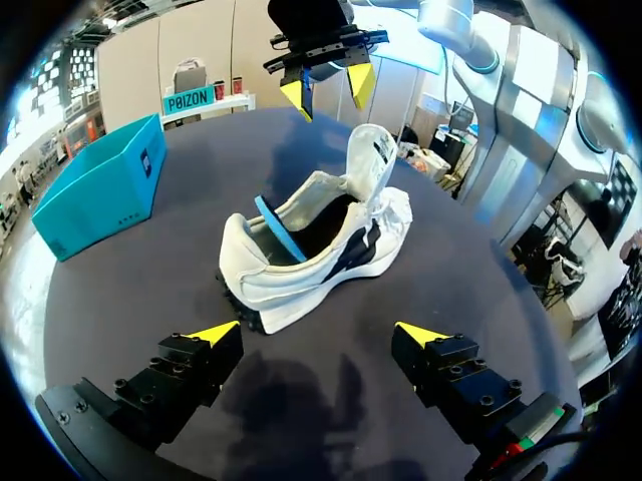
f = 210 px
**Question:** please estimate depth for the spot at column 271, row 300
In cm, please. Use a full sentence.
**Answer:** The spot at column 271, row 300 has a depth from the camera of 18 centimetres.

**Question:** Please compute the straight-line distance between the spot at column 389, row 327 and the spot at column 448, row 243. In cm, please. Use a full sentence.
**Answer:** Measured in 3D, the distance from the spot at column 389, row 327 to the spot at column 448, row 243 is 21 centimetres.

**Question:** How far away does the spot at column 254, row 203 sit from the point where this was shot (cm)? Use a full sentence.
**Answer:** In camera coordinates, the spot at column 254, row 203 has a depth of 35 centimetres.

**Question:** At what distance from the camera does the spot at column 429, row 88 appear (cm)? Use a full sentence.
**Answer:** The depth of the spot at column 429, row 88 is 201 centimetres.

**Question:** Tell me how far into the scene the spot at column 448, row 243 sits, measured from the camera. In cm, please. Use a full sentence.
**Answer:** Looking through the camera, the spot at column 448, row 243 is about 34 centimetres away.

